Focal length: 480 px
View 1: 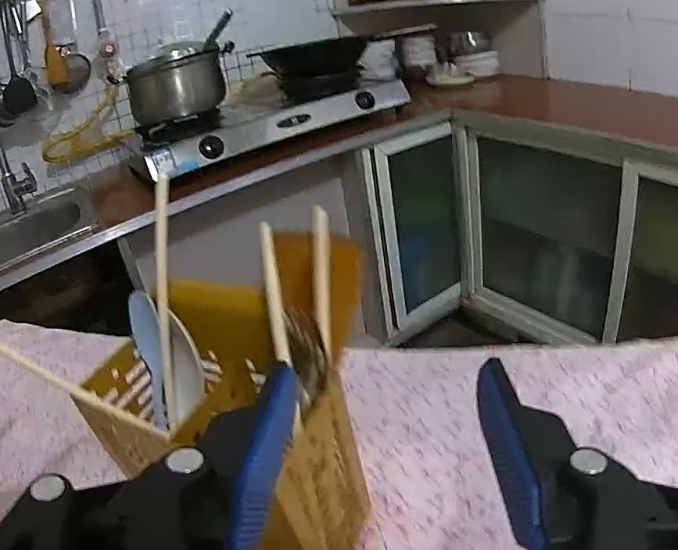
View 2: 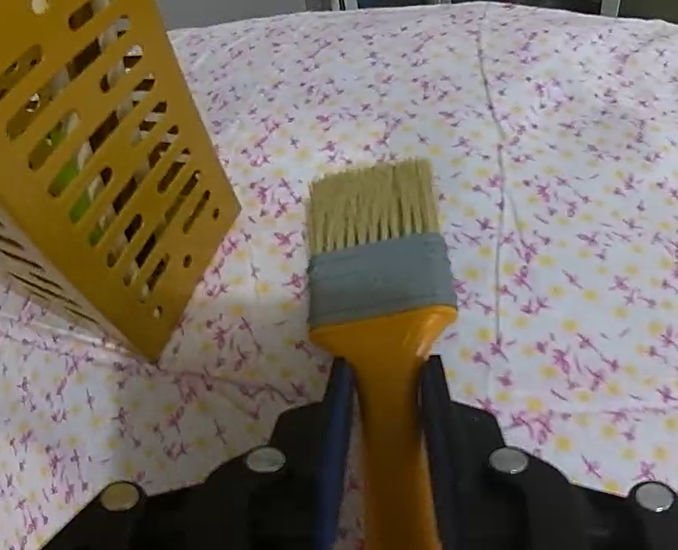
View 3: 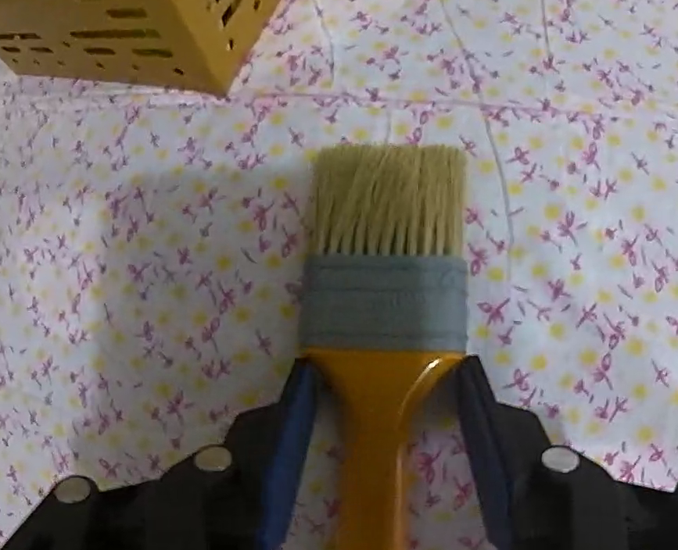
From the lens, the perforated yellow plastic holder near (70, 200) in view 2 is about 114 mm away.
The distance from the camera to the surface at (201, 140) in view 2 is 161 mm.
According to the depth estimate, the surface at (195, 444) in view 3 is 131 mm from the camera.
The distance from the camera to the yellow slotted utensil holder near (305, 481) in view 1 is 216 mm.
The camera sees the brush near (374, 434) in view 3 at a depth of 111 mm.
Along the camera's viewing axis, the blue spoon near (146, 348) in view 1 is 297 mm out.
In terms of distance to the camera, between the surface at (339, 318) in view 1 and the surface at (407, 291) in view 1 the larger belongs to the surface at (407, 291) in view 1.
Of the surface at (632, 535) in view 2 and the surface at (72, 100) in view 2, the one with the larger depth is the surface at (72, 100) in view 2.
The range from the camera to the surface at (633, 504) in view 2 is 63 mm.
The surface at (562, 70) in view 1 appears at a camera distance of 1445 mm.
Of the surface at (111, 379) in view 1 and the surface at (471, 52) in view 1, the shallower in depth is the surface at (111, 379) in view 1.
